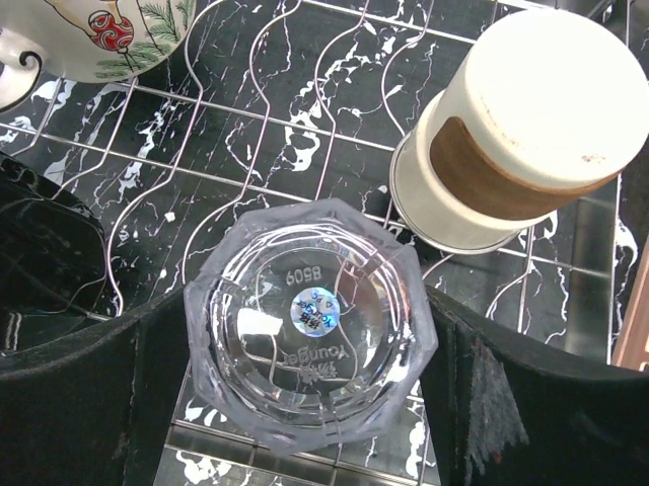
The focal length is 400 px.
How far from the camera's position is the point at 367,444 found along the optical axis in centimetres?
22.4

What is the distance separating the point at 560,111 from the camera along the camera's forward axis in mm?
125

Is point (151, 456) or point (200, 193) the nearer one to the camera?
point (151, 456)

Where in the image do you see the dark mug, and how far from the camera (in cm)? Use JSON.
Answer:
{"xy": [41, 233], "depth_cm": 15.3}

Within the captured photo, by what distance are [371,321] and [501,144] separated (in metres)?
0.069

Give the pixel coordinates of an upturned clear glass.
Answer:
(309, 324)

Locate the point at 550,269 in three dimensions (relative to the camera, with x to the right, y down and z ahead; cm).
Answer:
(14.3, 1.5, 25.2)

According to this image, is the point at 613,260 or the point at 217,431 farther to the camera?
the point at 613,260

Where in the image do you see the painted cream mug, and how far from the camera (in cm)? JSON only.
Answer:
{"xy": [101, 35], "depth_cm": 18.4}

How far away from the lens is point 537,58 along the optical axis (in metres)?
0.129

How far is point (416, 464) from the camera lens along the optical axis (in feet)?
0.731

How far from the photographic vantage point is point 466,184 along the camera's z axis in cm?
14.7

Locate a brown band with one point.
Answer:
(483,174)

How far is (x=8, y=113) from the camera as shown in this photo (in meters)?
0.259

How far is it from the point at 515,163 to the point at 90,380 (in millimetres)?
128

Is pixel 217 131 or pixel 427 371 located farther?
pixel 217 131

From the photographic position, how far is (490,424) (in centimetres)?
8.4

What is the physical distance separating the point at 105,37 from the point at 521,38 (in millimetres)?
179

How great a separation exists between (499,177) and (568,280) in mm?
160

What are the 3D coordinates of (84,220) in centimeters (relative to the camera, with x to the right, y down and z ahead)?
(-11.2, -1.2, 18.4)

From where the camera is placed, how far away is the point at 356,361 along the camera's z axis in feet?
0.366
